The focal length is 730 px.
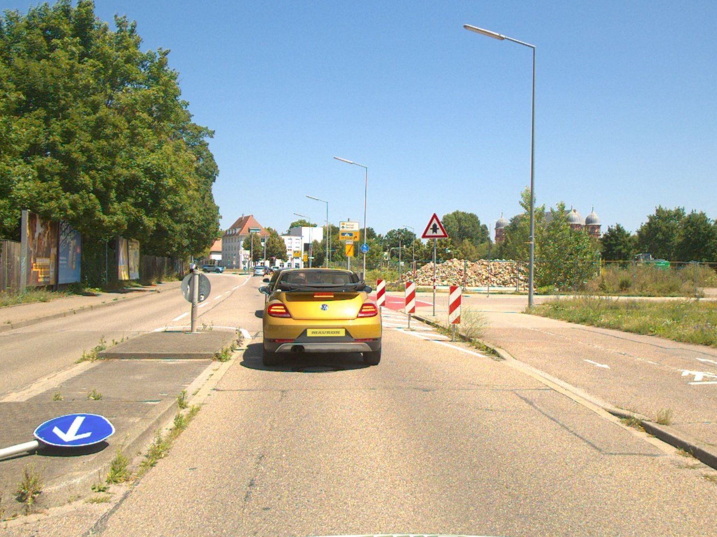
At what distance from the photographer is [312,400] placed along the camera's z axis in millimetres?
8262

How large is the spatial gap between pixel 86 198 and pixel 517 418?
2490cm

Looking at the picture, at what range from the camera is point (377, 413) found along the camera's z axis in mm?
7500

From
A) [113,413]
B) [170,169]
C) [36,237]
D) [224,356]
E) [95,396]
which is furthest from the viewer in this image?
[170,169]

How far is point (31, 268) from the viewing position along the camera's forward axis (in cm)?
2667

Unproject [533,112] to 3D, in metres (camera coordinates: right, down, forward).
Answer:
(5.71, -4.85, 23.67)

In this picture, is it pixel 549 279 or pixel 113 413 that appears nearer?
pixel 113 413

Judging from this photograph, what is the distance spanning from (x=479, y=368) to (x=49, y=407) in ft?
19.3

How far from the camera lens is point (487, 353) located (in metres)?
12.9

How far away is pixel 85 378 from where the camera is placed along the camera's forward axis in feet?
32.8

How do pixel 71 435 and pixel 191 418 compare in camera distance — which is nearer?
pixel 71 435

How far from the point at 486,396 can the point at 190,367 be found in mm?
4677

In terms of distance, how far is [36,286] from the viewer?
84.4 ft

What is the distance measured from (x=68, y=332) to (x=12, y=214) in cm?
854

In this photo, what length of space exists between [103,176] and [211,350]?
65.7 feet

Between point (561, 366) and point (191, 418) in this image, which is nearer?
point (191, 418)

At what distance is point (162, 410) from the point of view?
7170 mm

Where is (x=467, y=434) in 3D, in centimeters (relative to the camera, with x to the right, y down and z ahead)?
(99, 144, 661)

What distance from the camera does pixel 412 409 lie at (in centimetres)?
778

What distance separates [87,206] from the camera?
28.6 meters

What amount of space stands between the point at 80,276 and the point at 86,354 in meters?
22.2

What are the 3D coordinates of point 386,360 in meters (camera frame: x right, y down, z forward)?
(0.41, 1.28, 10.73)

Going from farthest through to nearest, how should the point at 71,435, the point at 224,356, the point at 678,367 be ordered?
the point at 224,356
the point at 678,367
the point at 71,435
